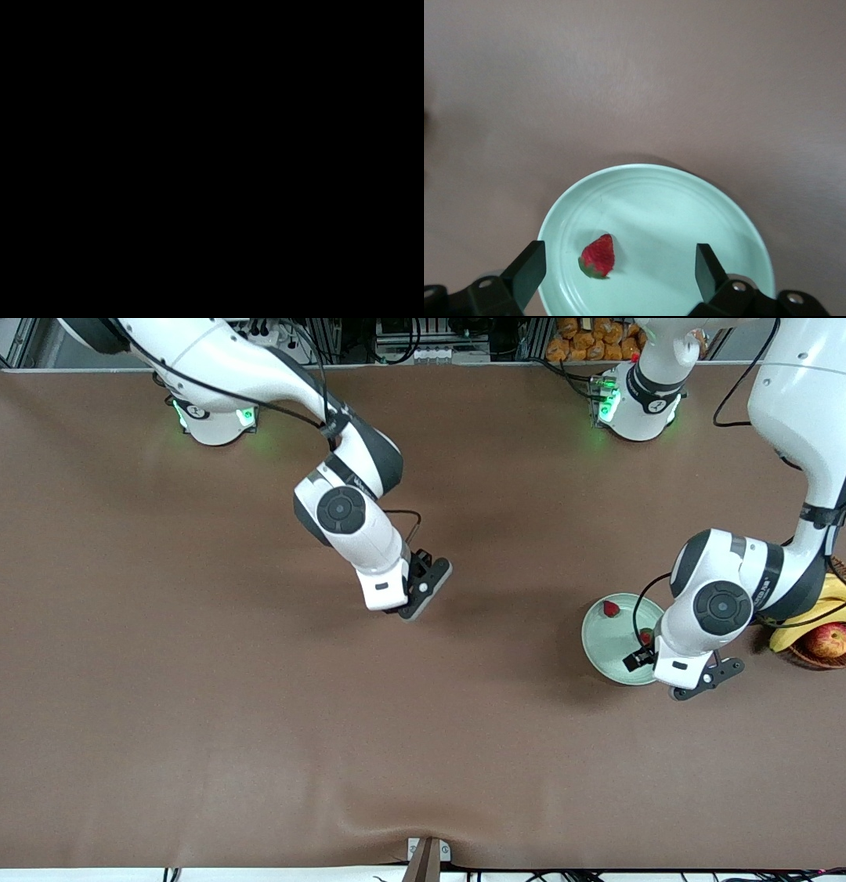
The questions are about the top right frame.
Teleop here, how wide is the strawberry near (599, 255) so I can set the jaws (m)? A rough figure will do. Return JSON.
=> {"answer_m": 0.03}
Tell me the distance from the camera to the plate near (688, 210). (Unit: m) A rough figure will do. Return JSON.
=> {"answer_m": 0.22}
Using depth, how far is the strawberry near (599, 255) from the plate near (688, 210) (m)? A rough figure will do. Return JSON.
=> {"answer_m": 0.09}
